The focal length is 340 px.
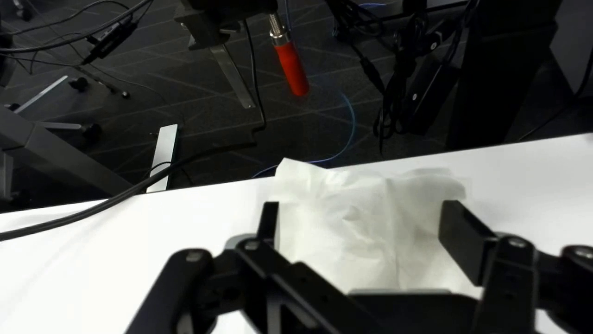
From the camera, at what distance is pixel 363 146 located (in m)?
1.15

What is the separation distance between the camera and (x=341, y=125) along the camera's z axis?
1215 millimetres

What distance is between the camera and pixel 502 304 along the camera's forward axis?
0.267 feet

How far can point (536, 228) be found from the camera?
16.3 cm

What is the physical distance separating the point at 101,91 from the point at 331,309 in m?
2.00

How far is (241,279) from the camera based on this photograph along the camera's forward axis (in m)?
0.11

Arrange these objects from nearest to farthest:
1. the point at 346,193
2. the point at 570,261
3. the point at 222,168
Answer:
the point at 570,261 → the point at 346,193 → the point at 222,168

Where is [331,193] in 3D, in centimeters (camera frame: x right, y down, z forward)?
(1.8, 1.3, 18.8)

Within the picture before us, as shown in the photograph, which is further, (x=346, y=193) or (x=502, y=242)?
(x=346, y=193)

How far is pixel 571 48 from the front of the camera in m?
1.02

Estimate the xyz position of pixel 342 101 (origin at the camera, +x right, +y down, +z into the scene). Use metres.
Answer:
(0.163, -0.254, 1.268)

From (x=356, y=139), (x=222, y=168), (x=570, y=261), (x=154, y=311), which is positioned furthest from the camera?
(x=222, y=168)

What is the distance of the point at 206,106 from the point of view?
4.848 feet

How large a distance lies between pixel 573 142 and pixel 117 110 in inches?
70.64

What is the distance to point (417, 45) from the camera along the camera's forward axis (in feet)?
1.49

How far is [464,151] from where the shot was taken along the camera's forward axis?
0.19m

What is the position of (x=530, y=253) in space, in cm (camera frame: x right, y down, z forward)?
(7.7, 2.8, 11.4)

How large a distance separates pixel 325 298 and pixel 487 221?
122mm

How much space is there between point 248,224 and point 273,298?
0.12 metres

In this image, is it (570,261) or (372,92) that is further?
(372,92)

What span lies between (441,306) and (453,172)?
4.39 inches

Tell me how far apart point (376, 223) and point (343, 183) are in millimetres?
32

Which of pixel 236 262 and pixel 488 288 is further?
pixel 236 262
